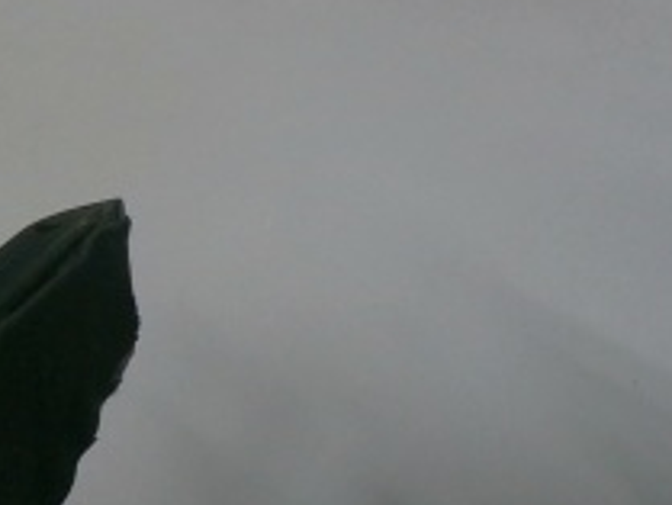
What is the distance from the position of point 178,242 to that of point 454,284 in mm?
73

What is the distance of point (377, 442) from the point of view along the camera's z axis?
0.151m

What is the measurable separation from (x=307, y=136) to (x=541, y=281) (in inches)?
3.33

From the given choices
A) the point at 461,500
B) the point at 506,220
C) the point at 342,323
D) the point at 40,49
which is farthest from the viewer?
the point at 40,49

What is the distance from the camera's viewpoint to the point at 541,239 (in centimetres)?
18.7

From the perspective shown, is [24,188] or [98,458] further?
[24,188]

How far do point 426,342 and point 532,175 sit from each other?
0.222 feet

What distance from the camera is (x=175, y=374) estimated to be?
0.532 feet

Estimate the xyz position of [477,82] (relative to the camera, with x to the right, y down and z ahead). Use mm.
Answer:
(48, -58, 234)

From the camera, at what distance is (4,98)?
9.10 inches

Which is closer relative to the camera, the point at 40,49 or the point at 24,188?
the point at 24,188

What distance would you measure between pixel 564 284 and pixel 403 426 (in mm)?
57

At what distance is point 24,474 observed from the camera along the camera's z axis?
6.8cm

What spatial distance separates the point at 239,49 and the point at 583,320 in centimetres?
15.2

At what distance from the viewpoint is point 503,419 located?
15.3cm

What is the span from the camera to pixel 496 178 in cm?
20.3

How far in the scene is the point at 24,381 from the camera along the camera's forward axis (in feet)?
0.220

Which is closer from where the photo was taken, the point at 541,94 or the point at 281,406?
the point at 281,406

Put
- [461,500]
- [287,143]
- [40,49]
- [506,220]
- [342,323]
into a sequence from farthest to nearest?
[40,49] > [287,143] > [506,220] > [342,323] > [461,500]

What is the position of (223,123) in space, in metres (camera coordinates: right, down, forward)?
(-0.035, -0.041, 0.221)

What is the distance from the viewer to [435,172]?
204mm

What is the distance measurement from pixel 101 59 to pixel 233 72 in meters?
0.048

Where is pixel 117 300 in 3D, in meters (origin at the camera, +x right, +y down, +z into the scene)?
(-0.026, 0.006, 0.084)
